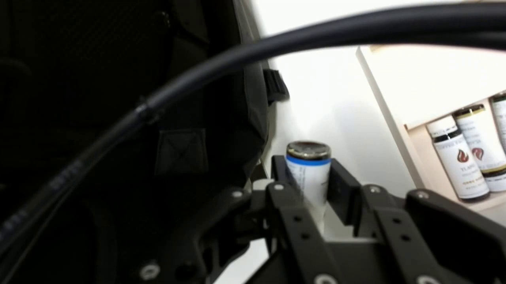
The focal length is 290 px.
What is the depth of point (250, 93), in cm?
25.3
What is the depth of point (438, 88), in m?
0.282
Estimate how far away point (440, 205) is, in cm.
11.4
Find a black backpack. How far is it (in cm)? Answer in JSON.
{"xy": [92, 51], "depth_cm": 16.6}
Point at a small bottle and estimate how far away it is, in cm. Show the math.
Pixel: (450, 145)
Edge pixels: (438, 120), (477, 201)
Apparent size = √((477 − 438)² + (201 − 120)²) = 90 px
Physical size ≈ 7.9 cm
Depth = focal length × physical size / apparent size = 290 × 7.9 / 90 = 25.5 cm
